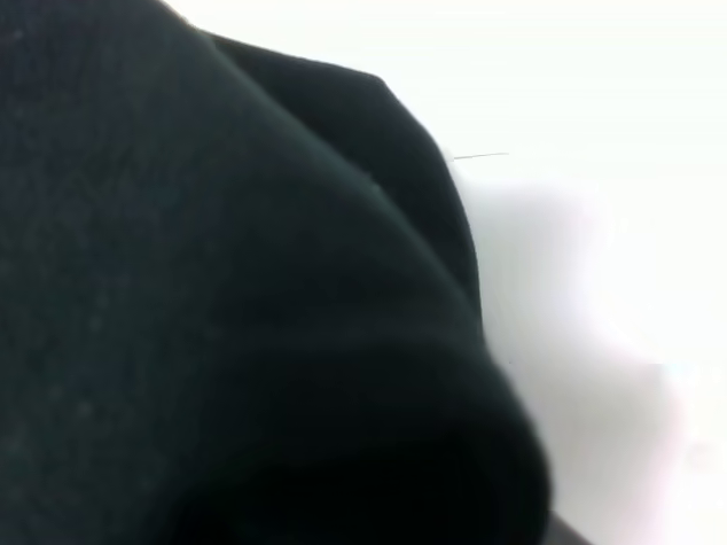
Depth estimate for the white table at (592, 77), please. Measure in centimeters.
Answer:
27.0 centimeters
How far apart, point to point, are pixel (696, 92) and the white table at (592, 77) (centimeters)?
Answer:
4.6 centimeters
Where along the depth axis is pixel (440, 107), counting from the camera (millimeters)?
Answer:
250 millimeters
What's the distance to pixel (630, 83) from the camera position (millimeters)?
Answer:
273 millimeters
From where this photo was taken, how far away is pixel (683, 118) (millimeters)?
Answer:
275 millimeters
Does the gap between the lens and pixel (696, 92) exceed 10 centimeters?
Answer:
yes
